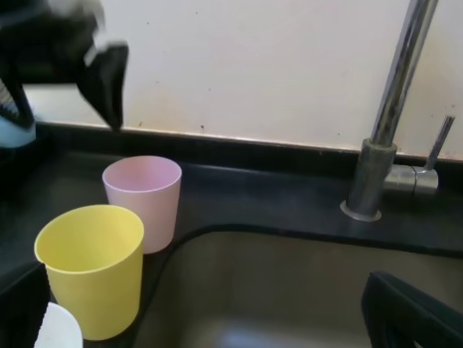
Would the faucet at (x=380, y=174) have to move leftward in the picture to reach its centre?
yes
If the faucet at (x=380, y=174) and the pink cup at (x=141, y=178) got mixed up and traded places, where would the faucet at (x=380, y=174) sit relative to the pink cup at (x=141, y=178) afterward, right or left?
left
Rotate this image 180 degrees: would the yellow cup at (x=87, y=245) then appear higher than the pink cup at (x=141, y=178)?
yes
